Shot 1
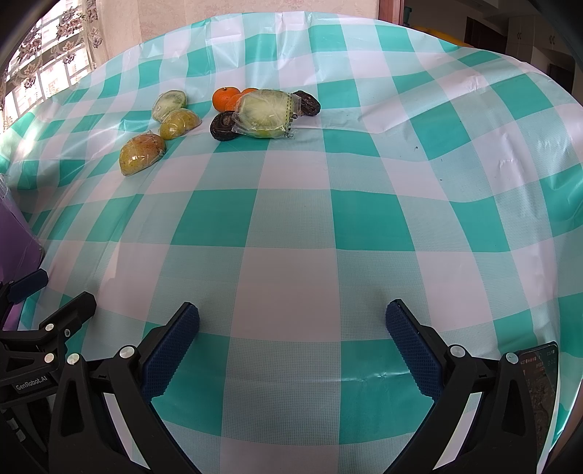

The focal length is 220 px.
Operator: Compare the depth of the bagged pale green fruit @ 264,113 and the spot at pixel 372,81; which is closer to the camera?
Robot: the bagged pale green fruit @ 264,113
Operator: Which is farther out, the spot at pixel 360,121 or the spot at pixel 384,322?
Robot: the spot at pixel 360,121
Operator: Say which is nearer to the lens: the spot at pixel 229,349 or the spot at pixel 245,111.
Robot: the spot at pixel 229,349
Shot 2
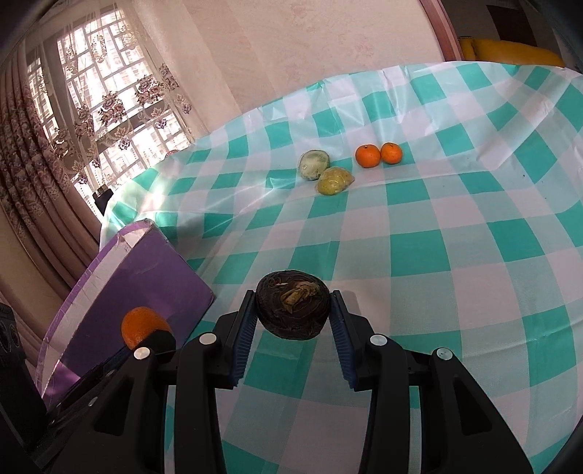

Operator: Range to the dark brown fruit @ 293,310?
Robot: roughly 107 mm
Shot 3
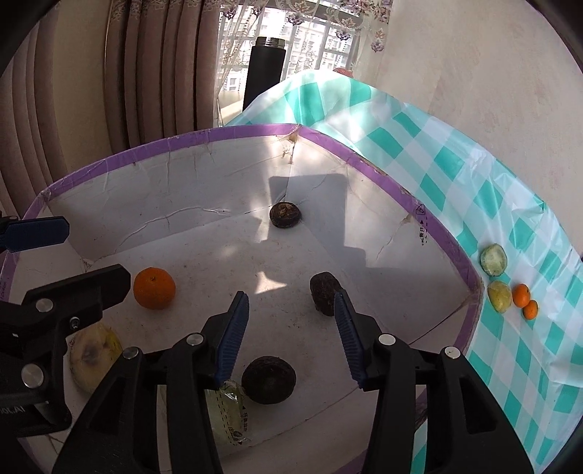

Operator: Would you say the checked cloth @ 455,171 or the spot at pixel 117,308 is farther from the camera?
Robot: the checked cloth @ 455,171
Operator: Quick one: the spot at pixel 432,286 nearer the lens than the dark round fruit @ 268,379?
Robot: no
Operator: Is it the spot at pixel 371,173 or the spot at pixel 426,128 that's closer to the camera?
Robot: the spot at pixel 371,173
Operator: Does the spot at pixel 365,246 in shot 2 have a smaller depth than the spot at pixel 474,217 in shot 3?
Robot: yes
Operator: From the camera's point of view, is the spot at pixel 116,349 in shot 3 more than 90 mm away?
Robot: yes
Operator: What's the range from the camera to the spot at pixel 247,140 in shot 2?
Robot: roughly 485 mm
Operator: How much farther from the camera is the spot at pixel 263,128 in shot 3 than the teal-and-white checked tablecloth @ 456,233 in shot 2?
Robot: 33 mm
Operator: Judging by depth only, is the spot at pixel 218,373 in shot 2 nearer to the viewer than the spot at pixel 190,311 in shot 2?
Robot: yes
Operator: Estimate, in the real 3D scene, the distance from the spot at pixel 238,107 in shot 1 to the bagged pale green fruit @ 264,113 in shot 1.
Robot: roughly 31 mm
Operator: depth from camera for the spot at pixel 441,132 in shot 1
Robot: roughly 177 mm
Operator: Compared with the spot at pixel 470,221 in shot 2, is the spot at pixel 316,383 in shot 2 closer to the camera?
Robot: yes
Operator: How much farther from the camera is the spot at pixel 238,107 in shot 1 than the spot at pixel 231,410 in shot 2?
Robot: 57 mm
